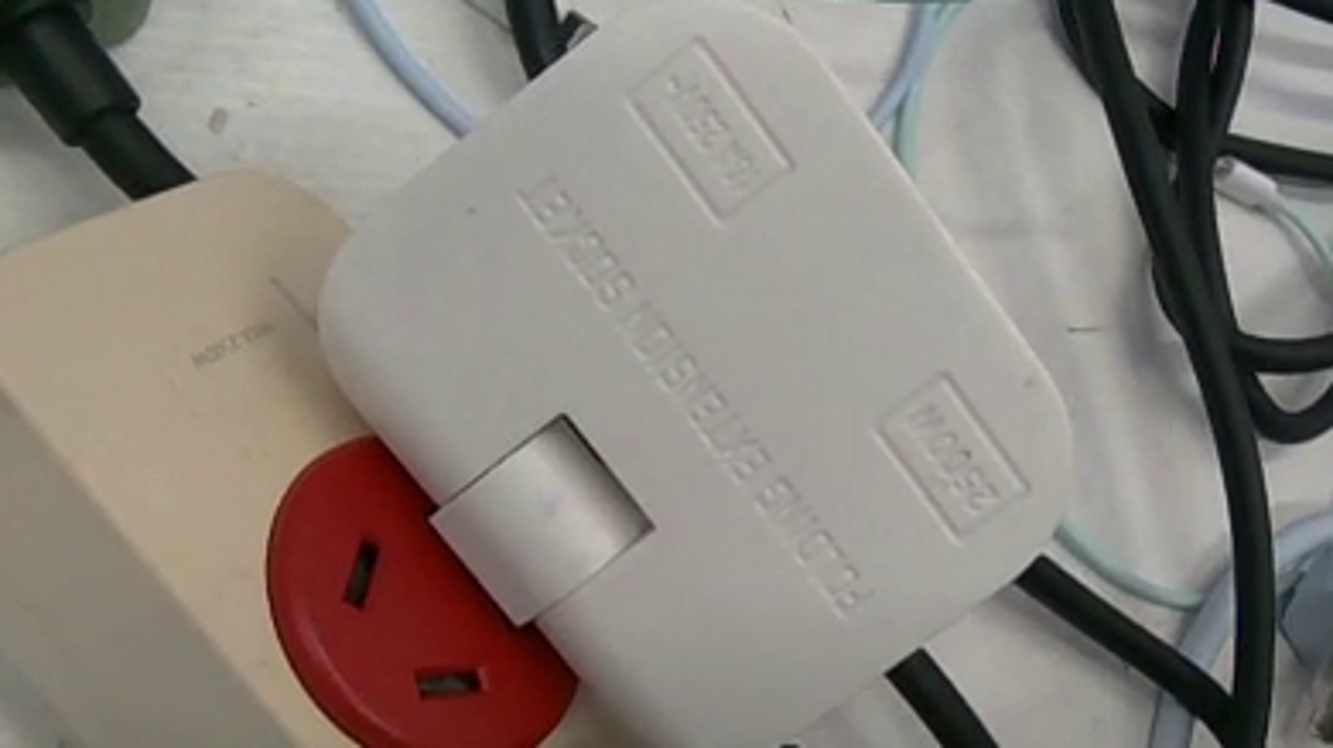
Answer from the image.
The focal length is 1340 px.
For a person standing where the camera is and facing the same way, which hand, right or left, is nearer to the power strip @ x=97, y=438? left
Where would you grab the power strip, its right or left side, to pull it out toward the nearest side edge of the image? left
